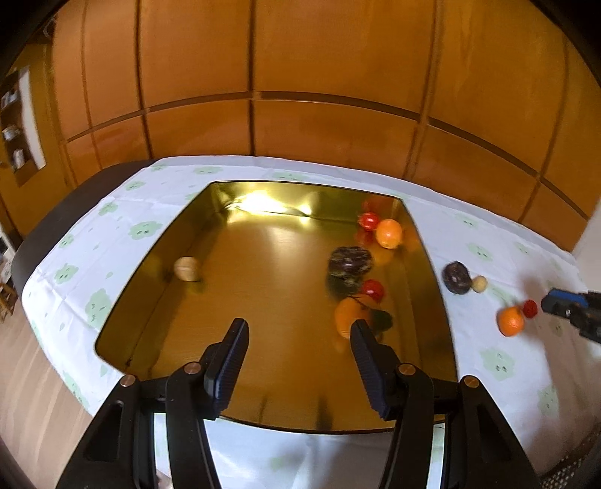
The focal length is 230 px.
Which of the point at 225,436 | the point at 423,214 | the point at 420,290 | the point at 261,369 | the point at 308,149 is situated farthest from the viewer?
the point at 308,149

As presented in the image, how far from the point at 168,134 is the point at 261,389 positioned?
2.294 feet

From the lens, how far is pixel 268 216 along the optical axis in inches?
12.92

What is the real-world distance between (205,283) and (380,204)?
0.812ft

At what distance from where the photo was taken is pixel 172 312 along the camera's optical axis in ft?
0.689

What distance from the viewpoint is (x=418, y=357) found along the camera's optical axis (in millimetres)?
184

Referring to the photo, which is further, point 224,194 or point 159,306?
point 224,194

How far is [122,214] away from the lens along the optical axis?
1.126ft

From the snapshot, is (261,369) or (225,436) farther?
(261,369)

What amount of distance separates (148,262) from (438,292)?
275 mm

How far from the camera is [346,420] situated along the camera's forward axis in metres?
0.150

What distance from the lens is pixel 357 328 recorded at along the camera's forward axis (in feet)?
0.352

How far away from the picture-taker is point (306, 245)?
28.8cm

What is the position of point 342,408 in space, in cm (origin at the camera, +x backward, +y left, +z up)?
(-15.7, -3.5, -11.8)

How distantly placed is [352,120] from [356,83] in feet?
0.293

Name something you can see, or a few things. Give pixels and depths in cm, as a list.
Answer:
- wall panels [338, 74]: 35.4 cm
- tray [432, 293]: 18.6 cm

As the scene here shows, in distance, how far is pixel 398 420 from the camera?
0.053 m

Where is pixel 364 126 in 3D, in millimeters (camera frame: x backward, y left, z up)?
(-425, -143, 294)
